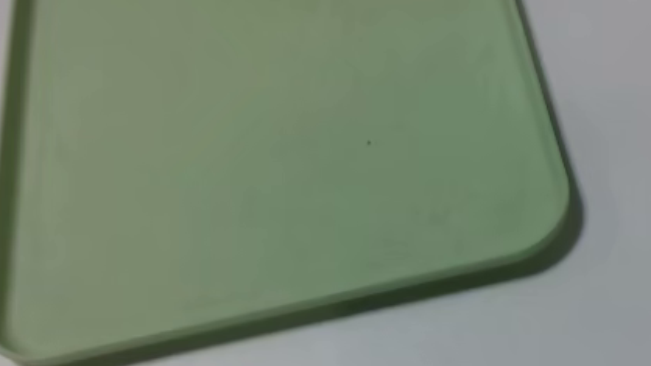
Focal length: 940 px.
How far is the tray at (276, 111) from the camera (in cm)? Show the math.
Actual size ≈ 26.4 cm
Edge pixels: (2, 127), (552, 127)
Size in the image = 552 - 2 = 550 px
Depth = focal length · actual size / size in the image = 940 · 26.4 / 550 = 45.1 cm
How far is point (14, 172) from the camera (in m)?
0.45
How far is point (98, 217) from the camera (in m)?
0.44
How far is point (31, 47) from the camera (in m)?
0.49
